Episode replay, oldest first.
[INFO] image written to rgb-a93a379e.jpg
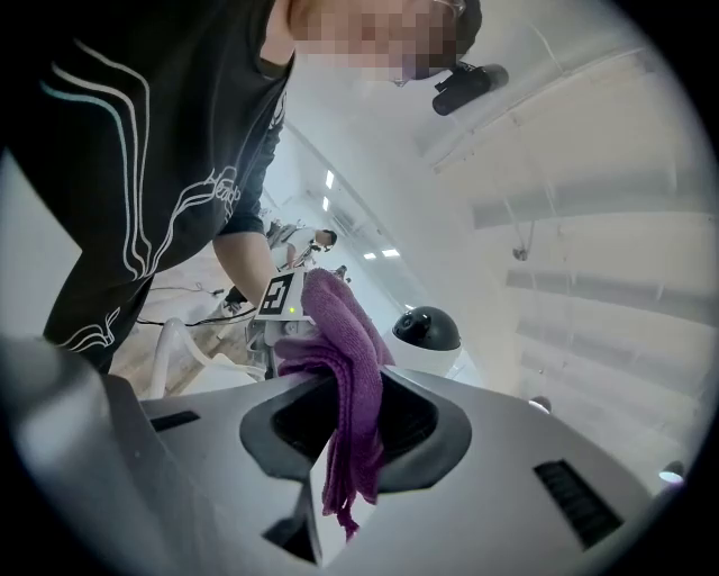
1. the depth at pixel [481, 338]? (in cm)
337
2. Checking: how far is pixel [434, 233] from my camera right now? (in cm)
268
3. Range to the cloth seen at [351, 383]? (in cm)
9
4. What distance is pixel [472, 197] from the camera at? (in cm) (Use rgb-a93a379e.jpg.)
227
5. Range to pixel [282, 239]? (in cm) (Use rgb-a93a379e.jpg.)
182
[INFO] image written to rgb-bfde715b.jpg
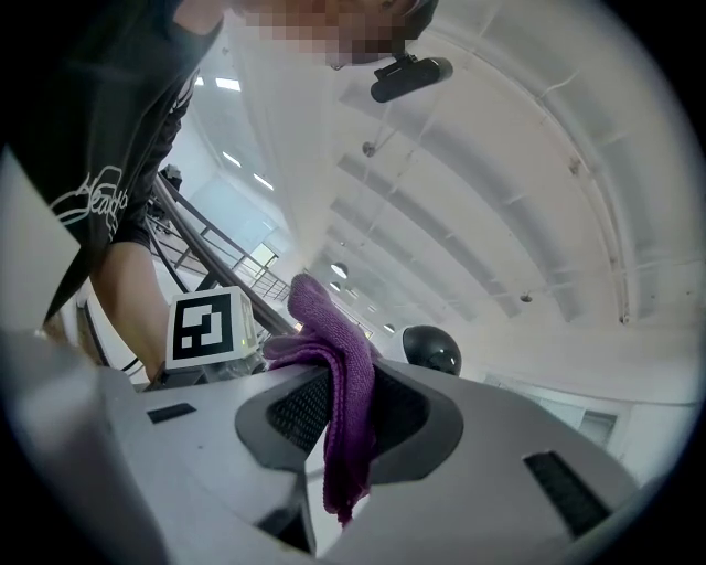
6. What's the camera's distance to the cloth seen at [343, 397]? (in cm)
9
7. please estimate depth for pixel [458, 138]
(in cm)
157
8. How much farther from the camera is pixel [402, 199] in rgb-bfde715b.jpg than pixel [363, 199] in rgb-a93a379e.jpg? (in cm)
83
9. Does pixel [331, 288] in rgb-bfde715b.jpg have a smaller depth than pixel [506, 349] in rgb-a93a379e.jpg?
No.
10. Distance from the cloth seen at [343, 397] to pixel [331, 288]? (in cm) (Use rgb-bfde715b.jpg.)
746
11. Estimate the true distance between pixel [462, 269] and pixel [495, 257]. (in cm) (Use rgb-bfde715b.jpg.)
93
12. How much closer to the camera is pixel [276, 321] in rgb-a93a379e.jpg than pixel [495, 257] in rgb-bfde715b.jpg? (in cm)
246
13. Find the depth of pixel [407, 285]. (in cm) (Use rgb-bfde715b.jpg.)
554
